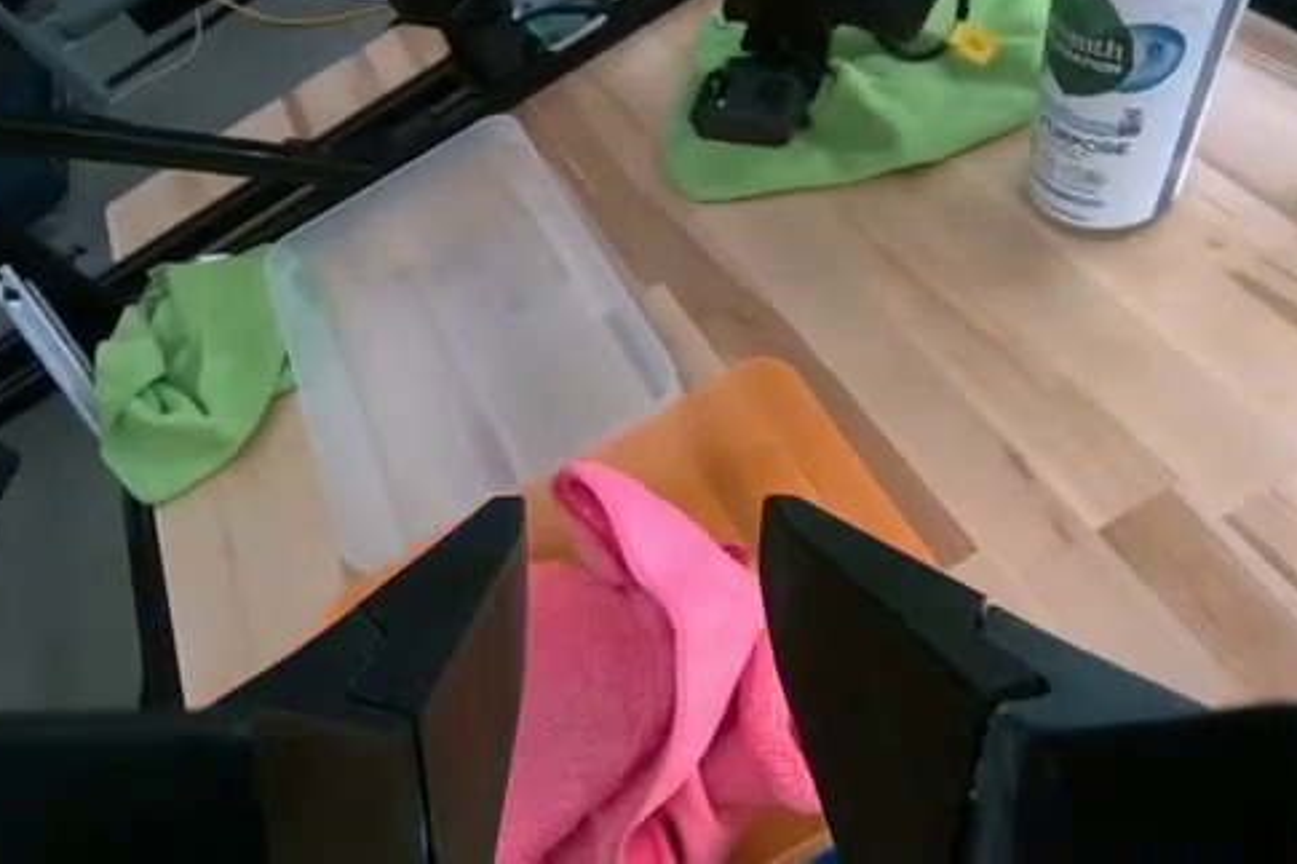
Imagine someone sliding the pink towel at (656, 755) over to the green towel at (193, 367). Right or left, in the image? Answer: left
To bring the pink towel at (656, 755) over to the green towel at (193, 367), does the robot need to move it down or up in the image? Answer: up
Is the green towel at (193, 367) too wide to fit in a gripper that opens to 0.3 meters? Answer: no
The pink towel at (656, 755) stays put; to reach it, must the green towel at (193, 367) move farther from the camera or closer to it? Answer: closer
